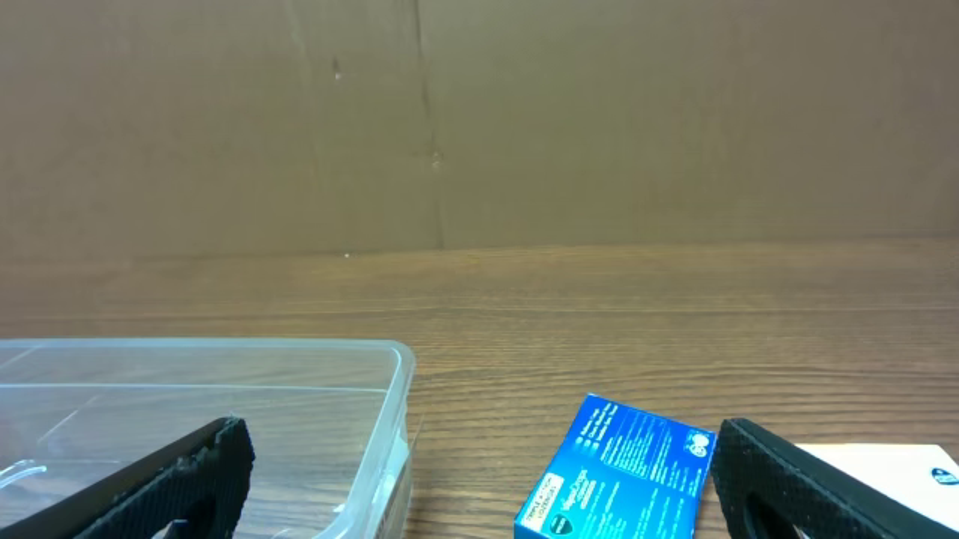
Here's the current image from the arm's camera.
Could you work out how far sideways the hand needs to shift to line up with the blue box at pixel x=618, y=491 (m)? right 0.076 metres
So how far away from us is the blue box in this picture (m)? ~0.259 metres
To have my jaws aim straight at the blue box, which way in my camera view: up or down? down
